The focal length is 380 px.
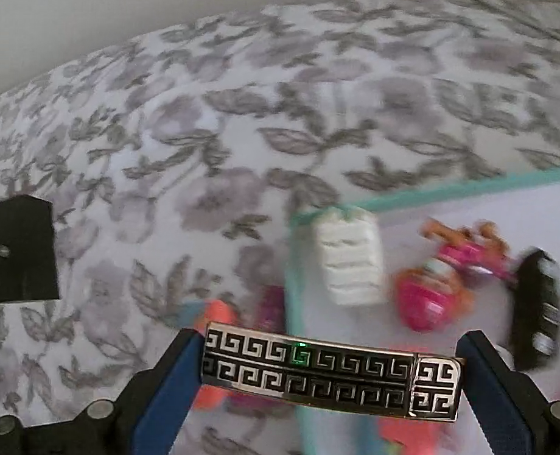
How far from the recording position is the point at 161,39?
1.455 feet

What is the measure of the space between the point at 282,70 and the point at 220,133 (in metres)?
0.088

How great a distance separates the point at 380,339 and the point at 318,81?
0.227 m

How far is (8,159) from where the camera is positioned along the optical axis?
44.3 cm

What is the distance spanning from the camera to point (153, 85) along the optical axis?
39.6cm

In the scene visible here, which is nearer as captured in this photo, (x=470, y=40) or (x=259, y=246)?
(x=259, y=246)

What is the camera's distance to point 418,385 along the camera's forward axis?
0.094m

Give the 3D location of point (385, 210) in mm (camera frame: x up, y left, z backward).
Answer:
(11, -65, -227)

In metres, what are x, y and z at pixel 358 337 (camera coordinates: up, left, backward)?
(-0.066, -0.046, -0.215)

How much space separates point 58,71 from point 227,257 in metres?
0.518

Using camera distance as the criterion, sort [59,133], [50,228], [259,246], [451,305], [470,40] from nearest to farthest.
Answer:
[50,228] → [451,305] → [259,246] → [470,40] → [59,133]

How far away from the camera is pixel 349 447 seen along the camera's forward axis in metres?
0.186

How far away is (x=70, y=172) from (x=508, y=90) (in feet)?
1.456

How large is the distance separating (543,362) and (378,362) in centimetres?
12.3

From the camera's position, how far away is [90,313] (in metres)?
0.280

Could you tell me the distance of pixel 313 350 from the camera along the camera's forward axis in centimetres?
10.6

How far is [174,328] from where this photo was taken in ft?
0.832

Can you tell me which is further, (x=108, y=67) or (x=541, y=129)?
(x=108, y=67)

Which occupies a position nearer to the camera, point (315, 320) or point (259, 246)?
point (315, 320)

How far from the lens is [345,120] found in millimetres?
293

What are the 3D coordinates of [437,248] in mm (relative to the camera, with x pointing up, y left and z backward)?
(-13, -100, -224)

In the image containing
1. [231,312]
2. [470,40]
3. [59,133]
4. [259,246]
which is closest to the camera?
[231,312]

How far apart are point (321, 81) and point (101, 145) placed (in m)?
0.243
